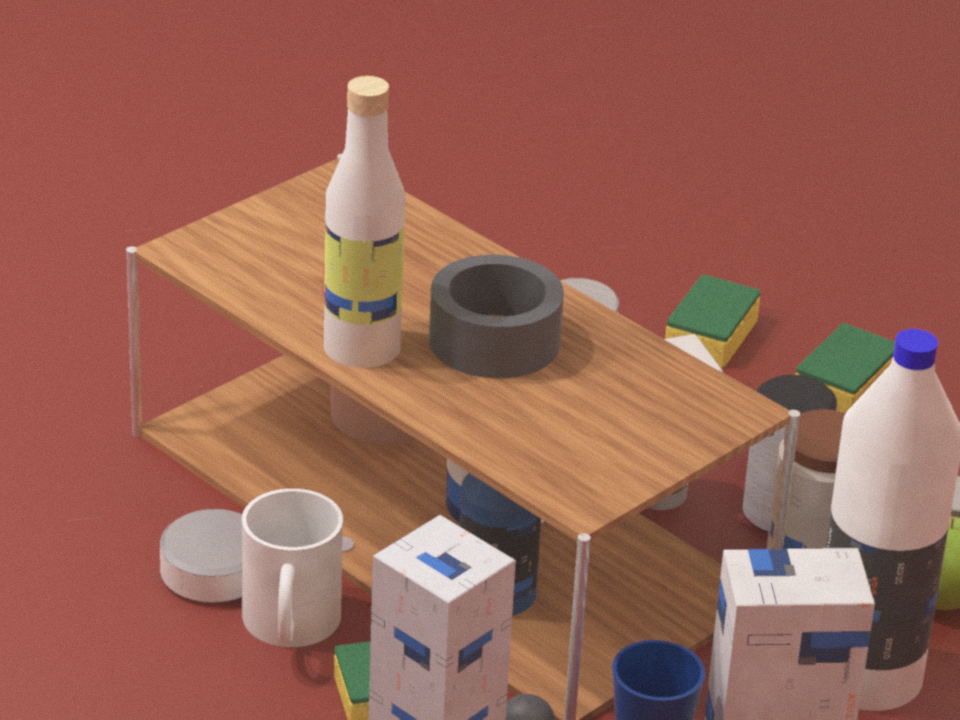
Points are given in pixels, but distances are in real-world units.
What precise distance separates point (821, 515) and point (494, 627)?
36.1 cm

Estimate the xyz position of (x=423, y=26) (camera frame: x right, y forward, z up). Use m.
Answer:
(-0.061, 3.100, 0.358)

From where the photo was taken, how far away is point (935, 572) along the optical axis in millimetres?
2149

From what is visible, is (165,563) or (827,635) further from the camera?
(165,563)

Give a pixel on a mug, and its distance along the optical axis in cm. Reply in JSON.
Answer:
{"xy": [292, 567], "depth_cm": 218.8}

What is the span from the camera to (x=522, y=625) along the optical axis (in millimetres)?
2259

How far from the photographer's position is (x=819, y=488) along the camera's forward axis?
7.387ft

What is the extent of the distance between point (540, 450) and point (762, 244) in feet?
2.21

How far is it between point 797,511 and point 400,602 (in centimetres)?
41.0

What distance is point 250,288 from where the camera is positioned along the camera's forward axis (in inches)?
91.18

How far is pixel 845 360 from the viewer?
8.307ft

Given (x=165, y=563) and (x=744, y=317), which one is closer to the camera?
(x=165, y=563)

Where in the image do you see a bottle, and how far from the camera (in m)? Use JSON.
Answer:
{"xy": [898, 511], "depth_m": 2.097}

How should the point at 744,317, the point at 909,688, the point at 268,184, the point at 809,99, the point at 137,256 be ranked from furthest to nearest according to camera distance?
the point at 809,99, the point at 268,184, the point at 744,317, the point at 137,256, the point at 909,688

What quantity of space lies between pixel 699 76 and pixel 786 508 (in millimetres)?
886

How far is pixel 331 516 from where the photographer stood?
223.9cm

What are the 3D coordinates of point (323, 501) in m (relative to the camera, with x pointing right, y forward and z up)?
(-0.122, 2.240, -0.110)

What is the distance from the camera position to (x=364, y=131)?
2.13 metres

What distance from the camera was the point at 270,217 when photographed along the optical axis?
240.7 centimetres
